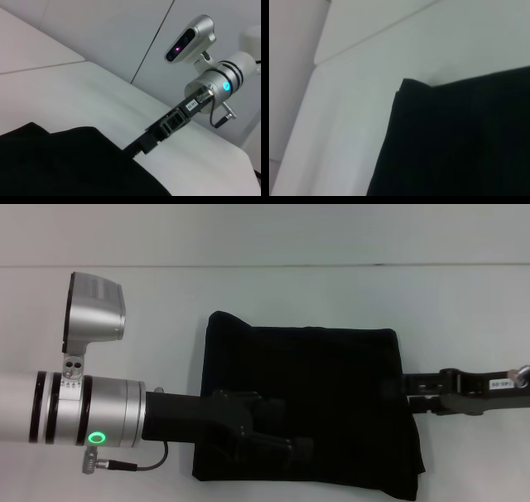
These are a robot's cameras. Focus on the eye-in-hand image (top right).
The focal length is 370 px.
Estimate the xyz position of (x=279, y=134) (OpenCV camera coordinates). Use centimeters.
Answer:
(-26.6, 8.2, 86.0)

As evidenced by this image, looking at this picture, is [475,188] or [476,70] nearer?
[475,188]

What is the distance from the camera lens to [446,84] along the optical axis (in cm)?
39.6

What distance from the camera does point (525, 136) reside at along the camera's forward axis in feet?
0.918

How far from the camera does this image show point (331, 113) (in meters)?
0.656

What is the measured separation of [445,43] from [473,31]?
47 millimetres

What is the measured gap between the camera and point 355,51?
2.199 ft

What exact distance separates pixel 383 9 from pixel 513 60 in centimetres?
34.5

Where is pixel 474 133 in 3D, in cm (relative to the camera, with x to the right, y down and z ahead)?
(6.7, 3.2, 33.0)

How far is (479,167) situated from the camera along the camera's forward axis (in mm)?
314

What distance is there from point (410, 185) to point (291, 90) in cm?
58.4

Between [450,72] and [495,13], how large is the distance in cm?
7.7

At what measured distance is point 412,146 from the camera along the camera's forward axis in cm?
38.9

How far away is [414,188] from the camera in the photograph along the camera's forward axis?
0.364 m

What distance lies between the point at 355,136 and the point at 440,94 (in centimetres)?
19.4

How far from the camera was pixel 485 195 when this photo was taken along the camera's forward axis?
0.299 m

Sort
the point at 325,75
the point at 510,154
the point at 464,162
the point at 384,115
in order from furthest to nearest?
1. the point at 325,75
2. the point at 384,115
3. the point at 464,162
4. the point at 510,154

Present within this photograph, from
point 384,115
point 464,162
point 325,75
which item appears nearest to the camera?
point 464,162

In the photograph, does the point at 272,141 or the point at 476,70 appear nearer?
the point at 476,70

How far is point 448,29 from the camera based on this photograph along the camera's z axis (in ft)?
1.459

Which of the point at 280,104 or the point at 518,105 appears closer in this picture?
the point at 518,105

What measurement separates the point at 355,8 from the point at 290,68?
23.8 cm

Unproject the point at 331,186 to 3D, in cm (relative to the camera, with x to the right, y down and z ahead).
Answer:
(-9.8, 12.8, 55.1)
